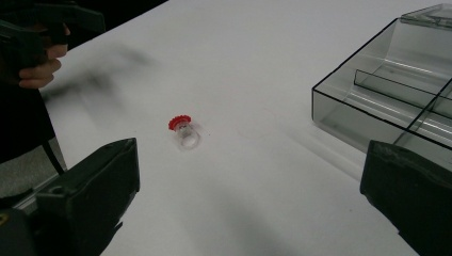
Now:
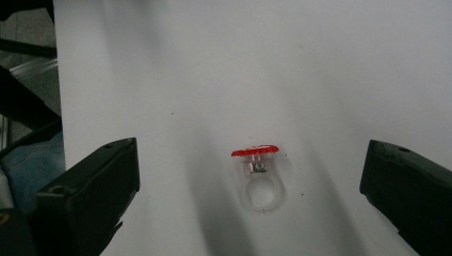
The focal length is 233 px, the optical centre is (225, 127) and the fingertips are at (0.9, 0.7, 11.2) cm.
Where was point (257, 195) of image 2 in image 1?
[187, 143]
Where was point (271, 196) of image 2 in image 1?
[193, 140]
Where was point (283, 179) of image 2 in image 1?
[198, 132]
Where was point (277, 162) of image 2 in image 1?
[194, 127]
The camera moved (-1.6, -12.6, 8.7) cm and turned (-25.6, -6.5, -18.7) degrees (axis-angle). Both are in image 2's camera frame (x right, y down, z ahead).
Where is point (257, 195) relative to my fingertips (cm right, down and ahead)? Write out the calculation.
In image 1: (187, 143)
Lens distortion: small
Without the rotation = (187, 143) rotated by (25.6, 6.5, 18.7) degrees = (226, 27)
Parallax in y = 27 - 195 = -168 px
Pixels from centre = 27 - 127 = -100 px
Depth = (focal length * move down - pixels from centre * move ahead) / parallax = (233 * (-12.6) - (-100) * 8.7) / (-168) = (-2935.8 - (-870)) / (-168) = -2065.8 / (-168) = 12.3 cm
Right of the camera = (x - centre x) * depth / focal length = (257 - 225) * 12.3 / 233 = 1.7 cm
Down from the camera = (y - centre y) * depth / focal length = (195 - 127) * 12.3 / 233 = 3.6 cm
From the fingertips = (right, down, depth) - fingertips = (1.7, 3.6, 12.3) - (0.9, 0.7, 11.2) = (0.8, 2.9, 1.1) cm
Between the fingers? no
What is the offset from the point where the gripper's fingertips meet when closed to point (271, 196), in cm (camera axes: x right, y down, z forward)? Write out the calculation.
In image 1: (193, 140)
Lens distortion: small
Without the rotation = (193, 140) rotated by (25.6, 6.5, 18.7) degrees = (233, 25)
Parallax in y = 25 - 196 = -171 px
Pixels from centre = 25 - 127 = -102 px
Depth = (focal length * move down - pixels from centre * move ahead) / parallax = (233 * (-12.6) - (-102) * 8.7) / (-171) = (-2935.8 - (-887.4)) / (-171) = -2048.4 / (-171) = 12.0 cm
Right of the camera = (x - centre x) * depth / focal length = (271 - 225) * 12.0 / 233 = 2.4 cm
Down from the camera = (y - centre y) * depth / focal length = (196 - 127) * 12.0 / 233 = 3.6 cm
From the fingertips = (right, down, depth) - fingertips = (2.4, 3.6, 12.0) - (0.9, 0.7, 11.2) = (1.5, 2.9, 0.8) cm
Between the fingers? no
